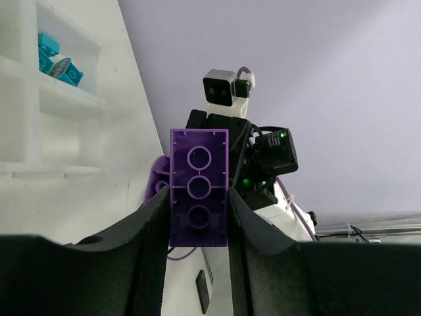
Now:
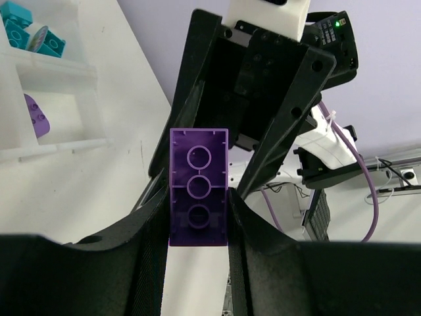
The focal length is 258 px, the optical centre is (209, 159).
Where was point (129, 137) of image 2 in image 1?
[119, 170]
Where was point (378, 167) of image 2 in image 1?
[349, 234]
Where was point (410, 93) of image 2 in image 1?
[380, 169]
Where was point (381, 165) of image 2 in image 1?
[352, 232]
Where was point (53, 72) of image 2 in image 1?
[69, 99]
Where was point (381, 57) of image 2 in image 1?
[357, 135]
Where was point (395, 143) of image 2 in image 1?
[366, 213]
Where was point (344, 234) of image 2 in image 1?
hidden
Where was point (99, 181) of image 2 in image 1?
[83, 209]
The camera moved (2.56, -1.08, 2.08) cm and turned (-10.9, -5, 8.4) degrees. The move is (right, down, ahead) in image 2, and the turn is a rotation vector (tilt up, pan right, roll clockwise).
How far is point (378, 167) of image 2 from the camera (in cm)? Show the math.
In image 1: (349, 234)
Lens distortion: small
Without the rotation = (349, 234) rotated by (10.9, 5, -8.4) degrees = (381, 163)
Disparity in y = 163 - 167 = -4 px, too small to triangulate
Depth ~ 77.7 cm
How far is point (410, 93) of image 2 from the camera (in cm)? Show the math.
In image 1: (380, 169)
Lens distortion: small
Without the rotation = (380, 169) rotated by (10.9, 5, -8.4) degrees = (414, 89)
Disparity in x = 414 - 410 = 4 px, too small to triangulate
Depth ~ 66.1 cm
